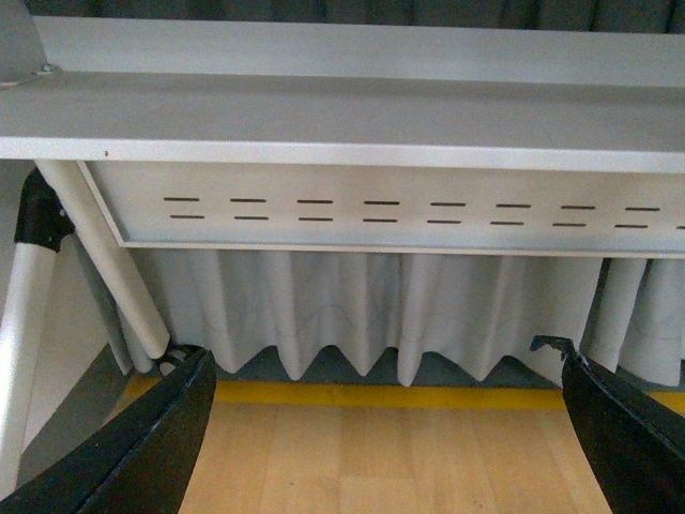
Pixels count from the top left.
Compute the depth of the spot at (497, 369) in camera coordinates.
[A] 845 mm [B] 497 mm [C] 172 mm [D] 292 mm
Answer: A
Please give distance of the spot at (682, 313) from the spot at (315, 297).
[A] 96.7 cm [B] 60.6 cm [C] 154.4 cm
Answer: B
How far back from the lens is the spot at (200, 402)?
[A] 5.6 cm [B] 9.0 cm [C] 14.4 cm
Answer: B
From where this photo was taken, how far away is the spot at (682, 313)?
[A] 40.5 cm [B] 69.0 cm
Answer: B
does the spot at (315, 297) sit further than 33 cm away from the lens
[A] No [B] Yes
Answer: B
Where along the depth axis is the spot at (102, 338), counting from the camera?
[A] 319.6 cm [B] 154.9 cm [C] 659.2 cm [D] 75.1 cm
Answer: D
